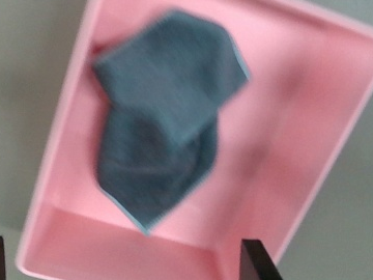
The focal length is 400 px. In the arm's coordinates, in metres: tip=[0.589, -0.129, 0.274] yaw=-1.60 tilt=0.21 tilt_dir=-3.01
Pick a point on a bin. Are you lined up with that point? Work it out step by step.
Bin: at (129, 271)
Spot straight below the gripper: (130, 81)
Gap right in the picture ≈ -0.005 m
Gap up in the picture ≈ -0.204 m
Picture right, in the arm's axes = (cos(yaw), sin(yaw)) = (cos(-1.60), sin(-1.60)) = (-0.029, -1.000)
Picture up, in the arm's axes = (-sin(yaw), cos(yaw)) = (1.000, -0.029)
Move = gap right × picture right + gap up × picture up = -0.005 × (-0.029, -1.000) + (-0.204) × (1.000, -0.029) = (-0.204, 0.011) m
Target = tip + move = (0.589, -0.129) + (-0.204, 0.011) = (0.385, -0.118) m
Distance to move = √((-0.204)² + 0.011²) = 0.204 m
Lined up (within 0.02 m)? 0.204 ≥ 0.02, so no
